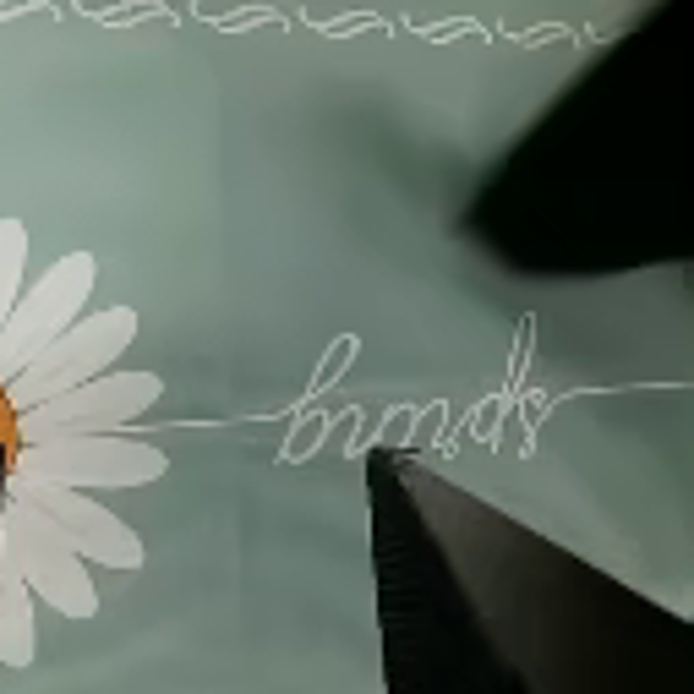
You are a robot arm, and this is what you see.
> For this image, determine the depth of point column 472, row 303.
(A) 40.9 cm
(B) 21.4 cm
(C) 11.2 cm
(D) 78.0 cm
(A)
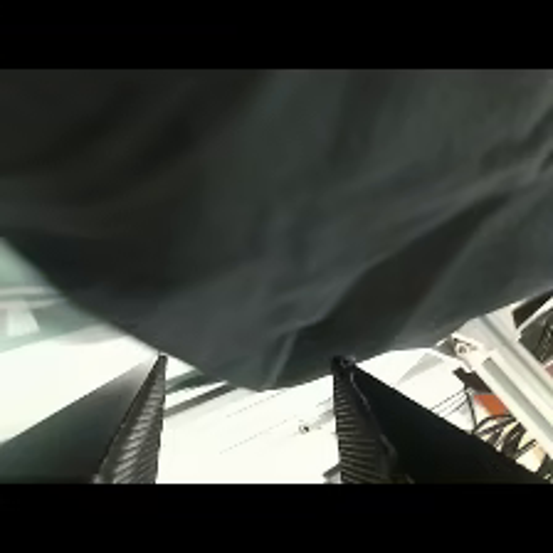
> For this image, determine the depth of point column 62, row 99.
(A) 11.3 cm
(B) 5.8 cm
(A)
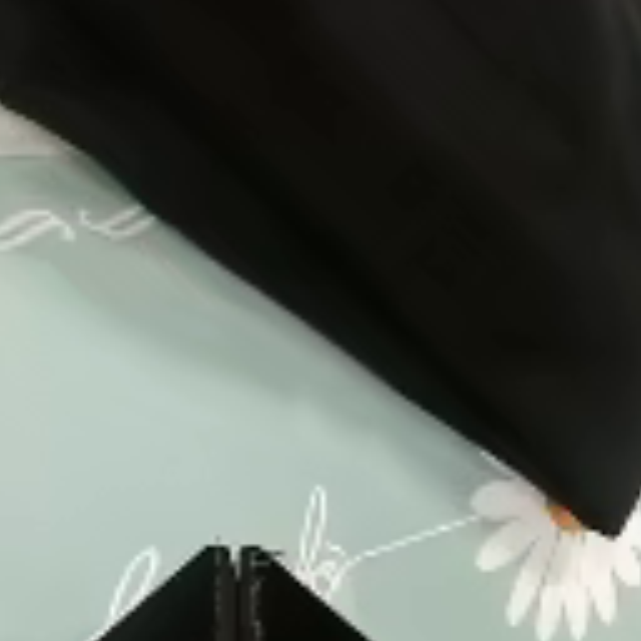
> For this image, determine the depth of point column 57, row 398.
(A) 31.3 cm
(B) 50.8 cm
(A)
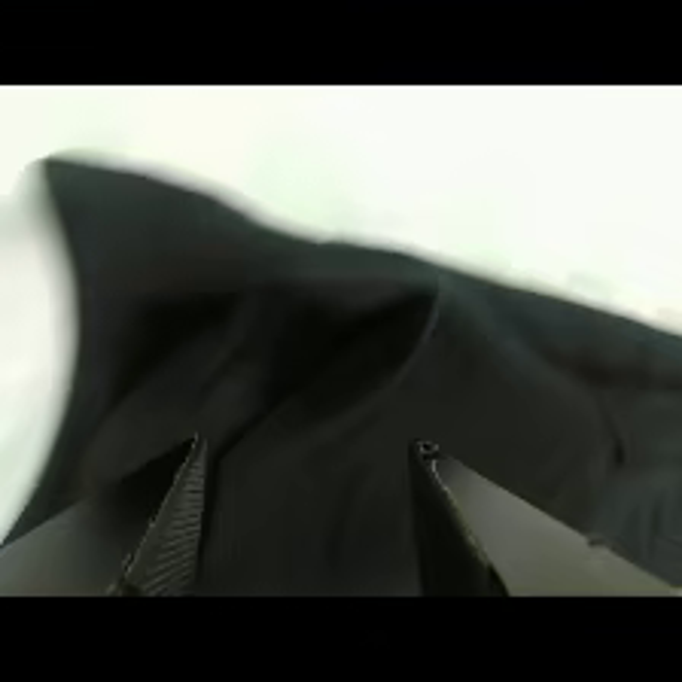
> For this image, determine the depth of point column 461, row 120.
(A) 10.9 cm
(B) 38.3 cm
(C) 25.2 cm
(D) 16.6 cm
(C)
